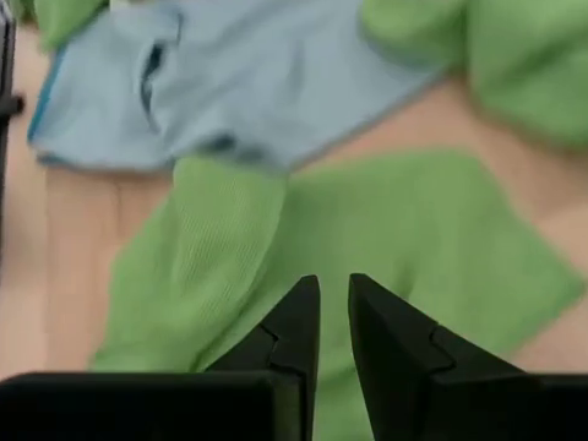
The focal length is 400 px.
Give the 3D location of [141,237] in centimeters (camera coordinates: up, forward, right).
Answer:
(-1.1, 24.9, -9.6)

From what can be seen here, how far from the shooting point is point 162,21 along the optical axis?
36.1 cm

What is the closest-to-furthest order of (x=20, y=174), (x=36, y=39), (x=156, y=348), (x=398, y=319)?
1. (x=398, y=319)
2. (x=156, y=348)
3. (x=20, y=174)
4. (x=36, y=39)

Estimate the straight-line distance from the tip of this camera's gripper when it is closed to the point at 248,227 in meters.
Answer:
0.12

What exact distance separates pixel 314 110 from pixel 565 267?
0.19 metres

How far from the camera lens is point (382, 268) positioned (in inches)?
9.10

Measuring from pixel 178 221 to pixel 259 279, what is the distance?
0.205 ft

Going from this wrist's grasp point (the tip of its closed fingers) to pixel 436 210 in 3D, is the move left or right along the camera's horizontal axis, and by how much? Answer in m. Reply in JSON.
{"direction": "right", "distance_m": 0.072}

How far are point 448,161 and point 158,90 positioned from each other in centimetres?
22.4

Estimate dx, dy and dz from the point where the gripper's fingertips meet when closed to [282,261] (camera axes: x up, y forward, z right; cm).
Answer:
(-0.4, 11.4, -1.7)

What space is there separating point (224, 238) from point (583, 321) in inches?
7.71

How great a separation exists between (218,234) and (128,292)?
65 millimetres

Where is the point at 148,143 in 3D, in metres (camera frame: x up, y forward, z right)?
(0.059, 0.307, -0.113)

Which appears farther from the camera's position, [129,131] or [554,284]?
[129,131]

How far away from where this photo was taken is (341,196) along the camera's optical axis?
253 mm

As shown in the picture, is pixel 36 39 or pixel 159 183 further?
pixel 36 39

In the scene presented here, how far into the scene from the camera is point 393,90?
0.29m

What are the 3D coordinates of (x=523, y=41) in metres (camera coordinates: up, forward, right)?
(0.104, 0.229, 0.133)

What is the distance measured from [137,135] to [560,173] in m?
0.30

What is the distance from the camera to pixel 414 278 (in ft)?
0.70

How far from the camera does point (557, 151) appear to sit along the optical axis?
244 mm

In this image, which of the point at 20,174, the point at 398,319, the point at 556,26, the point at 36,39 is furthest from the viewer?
the point at 36,39

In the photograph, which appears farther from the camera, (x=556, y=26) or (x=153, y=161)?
(x=153, y=161)

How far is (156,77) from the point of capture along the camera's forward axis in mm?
322

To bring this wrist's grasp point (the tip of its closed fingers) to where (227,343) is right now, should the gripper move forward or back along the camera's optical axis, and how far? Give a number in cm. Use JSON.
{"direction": "forward", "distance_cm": 9.1}

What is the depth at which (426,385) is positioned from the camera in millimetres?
58

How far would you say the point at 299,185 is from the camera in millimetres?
249
